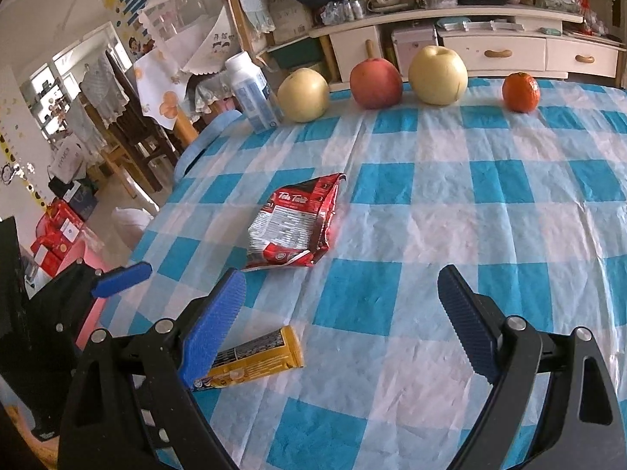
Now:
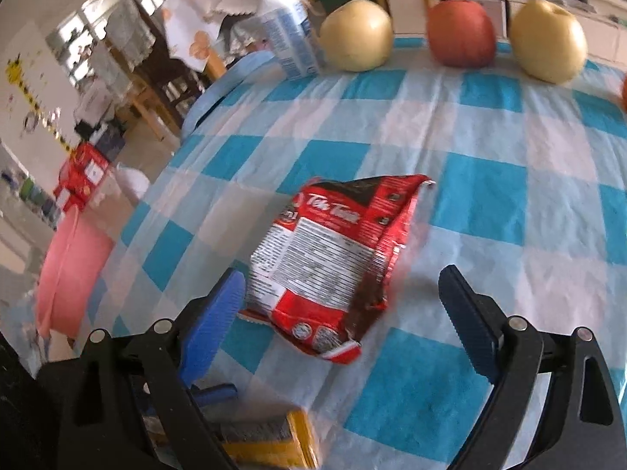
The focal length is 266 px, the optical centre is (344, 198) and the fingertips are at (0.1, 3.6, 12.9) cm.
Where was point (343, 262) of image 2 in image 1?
[301, 225]
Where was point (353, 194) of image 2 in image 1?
[303, 188]
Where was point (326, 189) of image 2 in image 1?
[288, 188]
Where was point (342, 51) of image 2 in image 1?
[294, 108]
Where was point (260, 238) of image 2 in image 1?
[251, 222]
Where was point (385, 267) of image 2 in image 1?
[324, 224]
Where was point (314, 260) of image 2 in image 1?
[285, 227]
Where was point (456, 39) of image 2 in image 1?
[369, 90]
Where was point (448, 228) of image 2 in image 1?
[362, 203]
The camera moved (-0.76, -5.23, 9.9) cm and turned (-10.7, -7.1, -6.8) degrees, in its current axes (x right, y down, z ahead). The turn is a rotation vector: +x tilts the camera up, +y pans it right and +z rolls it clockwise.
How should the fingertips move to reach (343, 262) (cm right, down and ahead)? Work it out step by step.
Match in image 1: (301, 225)
Lens distortion: small
With the camera's turn undone = (301, 225) rotated by (10.7, 7.1, 6.8) degrees = (334, 172)
Shift in y = 172 − 262 = -90 px
Pixels from centre = 172 − 198 = -26 px
Depth = (focal length × move down − pixels from centre × move ahead) / shift = (266 × (-5.23) − (-26) × 9.9) / (-90) = (-1391.18 − (-257.4)) / (-90) = -1133.78 / (-90) = 12.6 cm
Right of the camera = (x − centre x) × depth / focal length = (343 − 344) × 12.6 / 266 = 0.0 cm
Down from the camera = (y − centre y) × depth / focal length = (262 − 198) × 12.6 / 266 = 3.0 cm
From the fingertips = (right, down, depth) − fingertips = (0.0, 3.0, 12.6) − (0.1, 3.6, 12.9) = (-0.1, -0.6, -0.3) cm
Between the fingers? yes
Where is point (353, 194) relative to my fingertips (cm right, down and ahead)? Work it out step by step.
Match in image 1: (303, 188)
Lens distortion: small
With the camera's turn undone = (303, 188) rotated by (10.7, 7.1, 6.8) degrees = (340, 135)
Shift in y = 135 − 194 = -59 px
Pixels from centre = 135 − 198 = -63 px
Depth = (focal length × move down − pixels from centre × move ahead) / shift = (266 × (-5.23) − (-63) × 9.9) / (-59) = (-1391.18 − (-623.7)) / (-59) = -767.48 / (-59) = 13.0 cm
Right of the camera = (x − centre x) × depth / focal length = (353 − 344) × 13.0 / 266 = 0.4 cm
Down from the camera = (y − centre y) × depth / focal length = (194 − 198) × 13.0 / 266 = -0.2 cm
From the fingertips = (right, down, depth) − fingertips = (0.4, -0.2, 13.0) − (0.1, 3.6, 12.9) = (0.3, -3.8, 0.1) cm
Between the fingers? no
